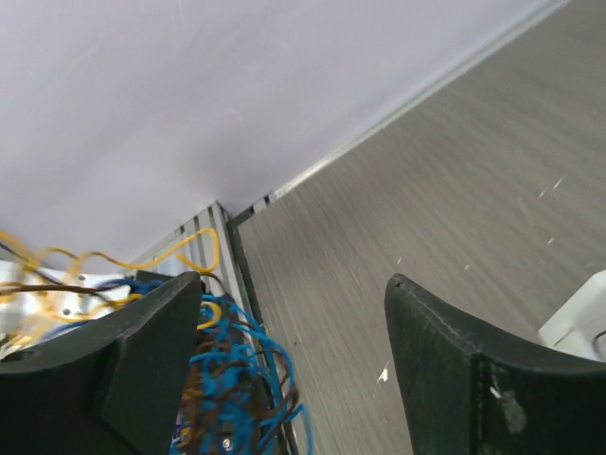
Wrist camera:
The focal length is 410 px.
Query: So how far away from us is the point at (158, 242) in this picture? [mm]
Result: The camera is 703 mm from the point at (158, 242).
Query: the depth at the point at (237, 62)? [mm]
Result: About 569 mm.
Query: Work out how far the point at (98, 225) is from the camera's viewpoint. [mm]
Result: About 651 mm.
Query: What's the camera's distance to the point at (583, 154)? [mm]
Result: Somewhere near 397 mm.
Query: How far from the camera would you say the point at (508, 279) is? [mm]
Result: 360 mm, roughly.
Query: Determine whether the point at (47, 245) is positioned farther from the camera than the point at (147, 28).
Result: Yep
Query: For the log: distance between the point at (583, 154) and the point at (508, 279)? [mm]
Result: approx 152 mm
